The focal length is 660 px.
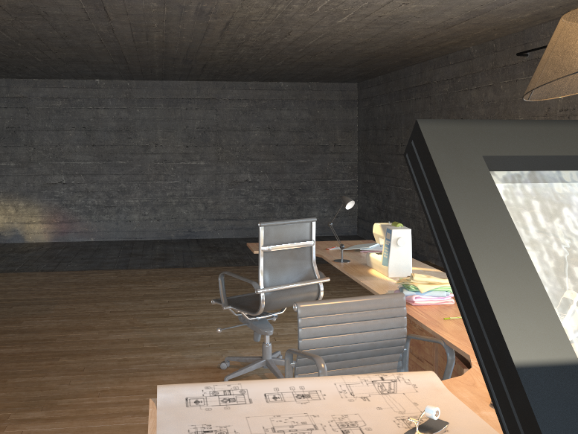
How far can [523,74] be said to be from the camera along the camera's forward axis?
6.08 metres

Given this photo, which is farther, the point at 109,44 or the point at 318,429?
the point at 109,44

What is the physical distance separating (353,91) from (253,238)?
3.02 meters

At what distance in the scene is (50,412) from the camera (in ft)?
12.0

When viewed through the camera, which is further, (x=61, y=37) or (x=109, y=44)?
(x=109, y=44)

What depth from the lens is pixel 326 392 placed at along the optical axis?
6.46 feet

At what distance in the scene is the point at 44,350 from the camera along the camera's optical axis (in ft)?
15.5

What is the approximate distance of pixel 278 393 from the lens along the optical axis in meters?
1.95

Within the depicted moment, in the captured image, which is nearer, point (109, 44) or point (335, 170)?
point (109, 44)

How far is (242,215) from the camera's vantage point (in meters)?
10.9

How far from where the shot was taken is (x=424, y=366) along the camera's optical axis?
338 centimetres

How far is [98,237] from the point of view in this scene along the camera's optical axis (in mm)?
10532

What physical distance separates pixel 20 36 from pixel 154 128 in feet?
14.5

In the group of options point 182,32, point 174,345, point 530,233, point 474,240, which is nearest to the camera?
point 474,240

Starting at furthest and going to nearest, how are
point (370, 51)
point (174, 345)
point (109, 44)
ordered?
point (370, 51)
point (109, 44)
point (174, 345)

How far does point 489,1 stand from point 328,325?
129 inches

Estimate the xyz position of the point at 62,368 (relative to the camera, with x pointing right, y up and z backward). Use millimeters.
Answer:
(-1486, -990, -4335)

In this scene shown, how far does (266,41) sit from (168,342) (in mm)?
3210

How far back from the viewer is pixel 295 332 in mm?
5233

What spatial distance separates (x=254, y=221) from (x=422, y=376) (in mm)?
8983

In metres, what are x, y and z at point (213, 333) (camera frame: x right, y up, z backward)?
(-0.59, -0.90, -5.19)

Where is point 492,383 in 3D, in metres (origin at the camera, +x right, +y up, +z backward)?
(0.06, -0.05, -0.21)

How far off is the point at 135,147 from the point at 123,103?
734 mm
